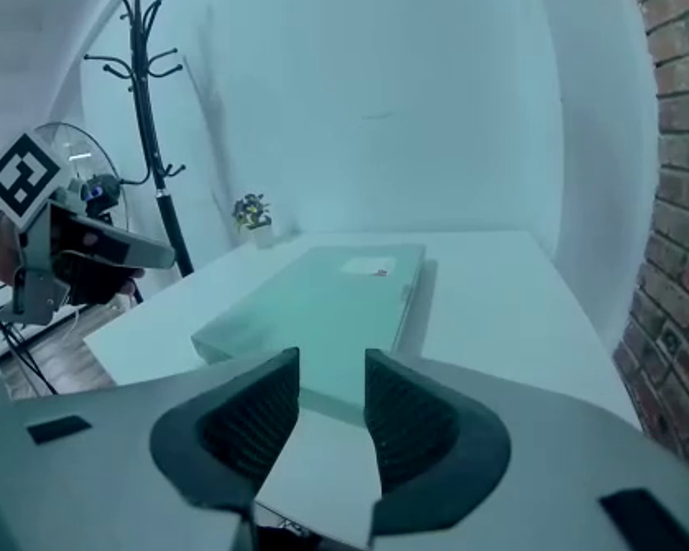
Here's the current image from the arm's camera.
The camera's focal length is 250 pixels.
Which of the two, the spot at pixel 369,275 or the spot at pixel 112,130, is further from the camera? -> the spot at pixel 112,130
Compared with the spot at pixel 311,298, is the spot at pixel 319,160 closer to the camera? (yes/no) -> no
checking depth order, the spot at pixel 337,372 or the folder seen at 336,293 nearer the camera? -> the spot at pixel 337,372
Taking the spot at pixel 553,147 as the closer one, how much farther is the spot at pixel 314,209? -> 0.363 meters
